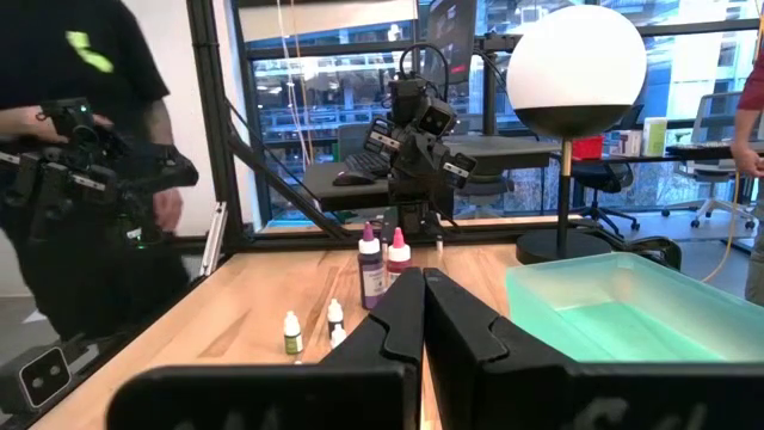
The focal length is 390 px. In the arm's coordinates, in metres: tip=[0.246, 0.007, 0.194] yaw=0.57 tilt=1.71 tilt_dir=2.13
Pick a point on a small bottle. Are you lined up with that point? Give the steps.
Small bottle: pixel (293, 333)
Going straight down, the gripper lands: below the image
Error right in the image ≈ -0.123 m
Error up in the image ≈ 0.289 m
Image right, in the arm's axes = (cos(yaw), sin(yaw)) = (cos(0.57), sin(0.57)) = (0.842, 0.540)
Image up, in the arm's axes = (-sin(yaw), cos(yaw)) = (-0.540, 0.842)
Move = error right × image right + error up × image up = -0.123 × (0.842, 0.540) + 0.289 × (-0.540, 0.842) = (-0.260, 0.177) m
Target = tip + move = (0.246, 0.007) + (-0.260, 0.177) = (-0.014, 0.184) m
Length of the move = √((-0.260)² + 0.177²) = 0.315 m
Lined up (within 0.02 m)? 0.315 ≥ 0.02, so no
